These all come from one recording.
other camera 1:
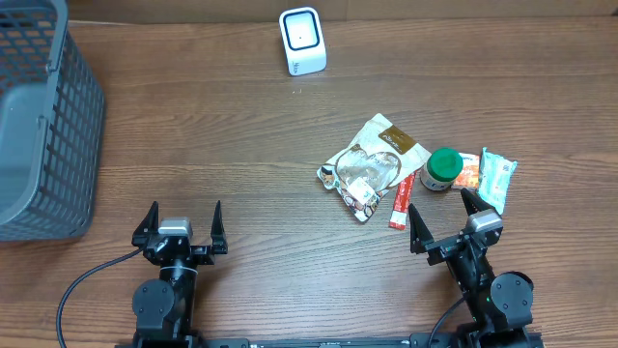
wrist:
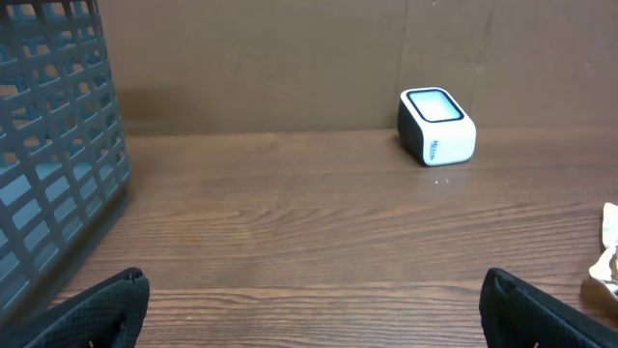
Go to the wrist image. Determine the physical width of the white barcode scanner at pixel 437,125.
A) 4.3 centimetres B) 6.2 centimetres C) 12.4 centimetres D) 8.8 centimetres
C
